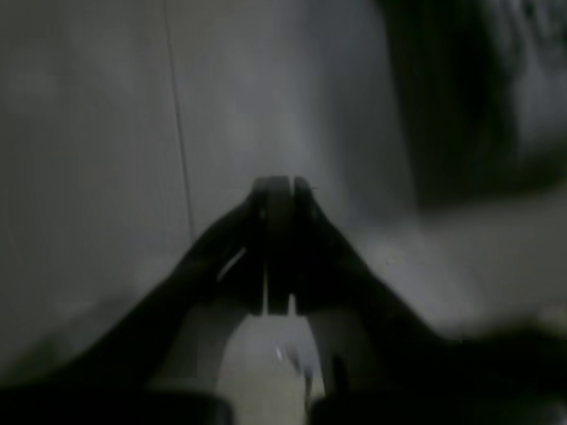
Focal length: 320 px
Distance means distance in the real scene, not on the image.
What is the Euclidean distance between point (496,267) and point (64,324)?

It's about 0.221m.

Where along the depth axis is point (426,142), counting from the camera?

0.176m from the camera.

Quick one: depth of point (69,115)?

Close to 0.163m.

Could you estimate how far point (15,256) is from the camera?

Depth: 0.154m.

